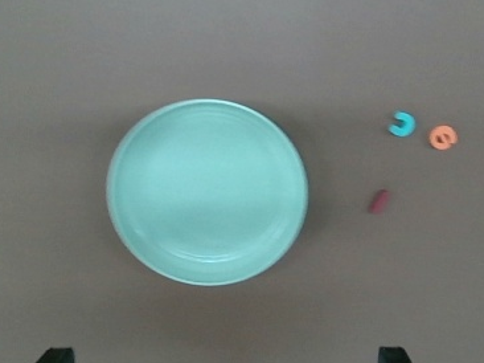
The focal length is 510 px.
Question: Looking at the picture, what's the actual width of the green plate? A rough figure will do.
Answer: 20cm

